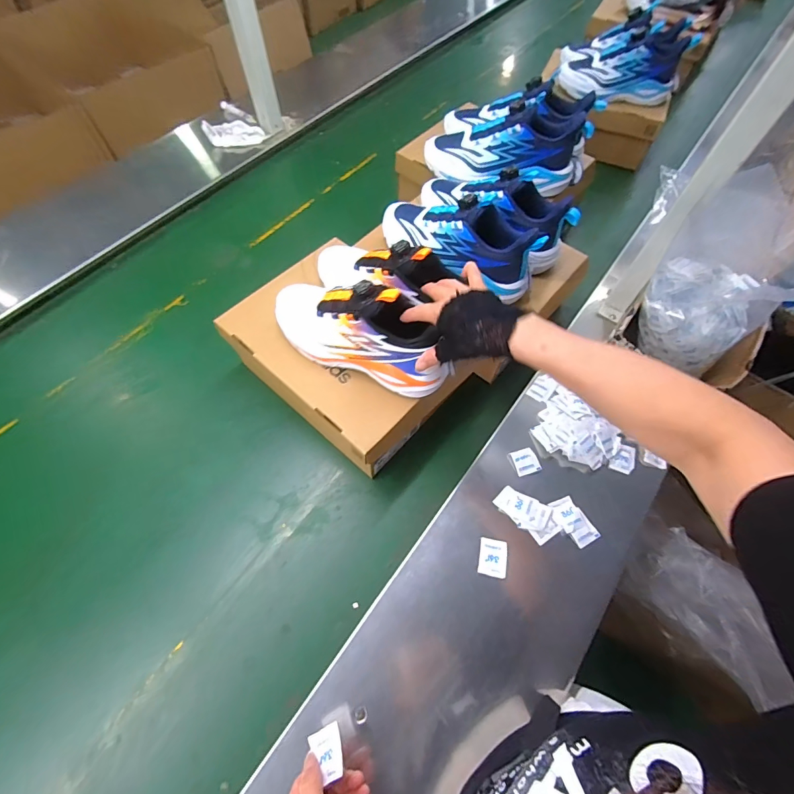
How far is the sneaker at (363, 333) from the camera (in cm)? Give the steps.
Opposite edges: (274, 302), (452, 369)
Actual size across the view ≈ 24.3 cm
Size in the image = √((452 − 274)² + (369 − 302)²) = 190 px
Focal length ≈ 390 px
Depth = focal length × actual size / size in the image = 390 × 24.3 / 190 = 49.9 cm
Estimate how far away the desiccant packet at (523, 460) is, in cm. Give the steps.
Opposite edges: (519, 449), (530, 474)
Actual size across the view ≈ 4.0 cm
Size in the image = √((530 − 519)² + (474 − 449)²) = 27 px
Depth = focal length × actual size / size in the image = 390 × 4.0 / 27 = 57.8 cm
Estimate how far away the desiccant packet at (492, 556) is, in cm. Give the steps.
Opposite edges: (492, 539), (492, 578)
Actual size across the view ≈ 5.2 cm
Size in the image = 578 − 539 = 39 px
Depth = focal length × actual size / size in the image = 390 × 5.2 / 39 = 52.0 cm
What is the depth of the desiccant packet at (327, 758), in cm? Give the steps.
Opposite edges: (321, 728), (335, 782)
Actual size across the view ≈ 5.5 cm
Size in the image = √((335 − 321)² + (782 − 728)²) = 56 px
Depth = focal length × actual size / size in the image = 390 × 5.5 / 56 = 38.3 cm
